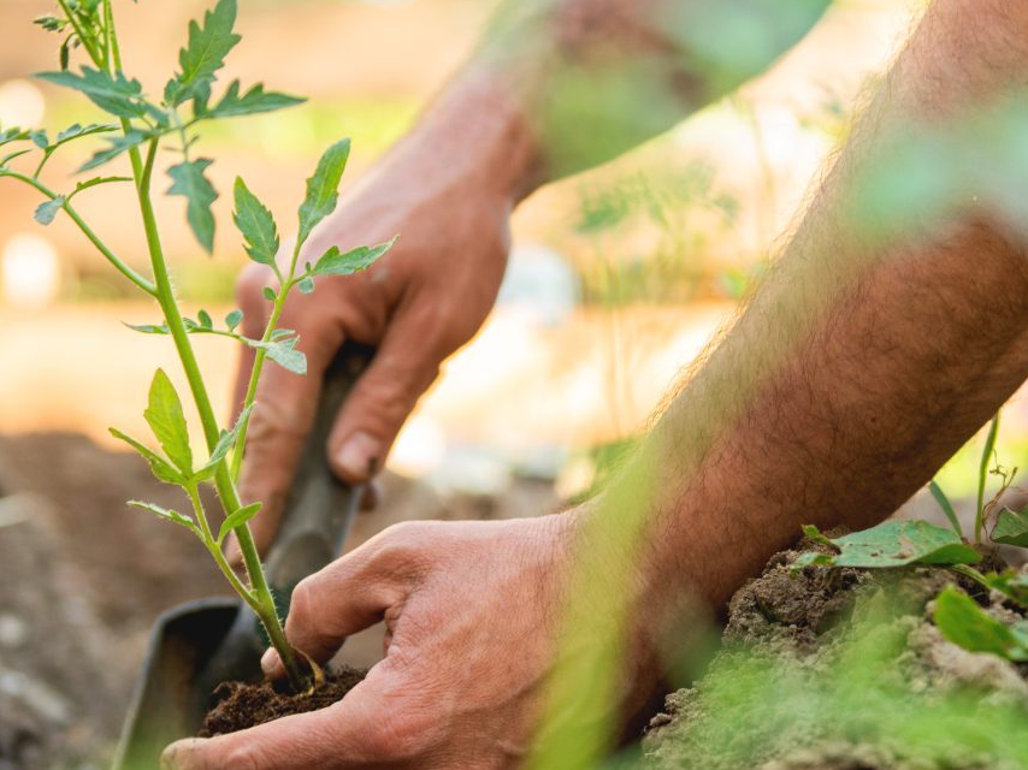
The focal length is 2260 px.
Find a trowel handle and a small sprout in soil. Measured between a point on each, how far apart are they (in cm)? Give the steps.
Trowel handle: pixel (317, 489), depth ≈ 75.4 cm
Small sprout in soil: pixel (136, 153), depth ≈ 58.9 cm
Gap across the image ≈ 9.8 cm
Depth gap = 75.4 - 58.9 = 16.5 cm
Total distance = √(gap across the image² + depth gap²) = √(9.8² + 16.5²) = 19.2 cm
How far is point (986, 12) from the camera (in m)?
0.601
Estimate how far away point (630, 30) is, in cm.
89.2
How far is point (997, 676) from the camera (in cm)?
53.9
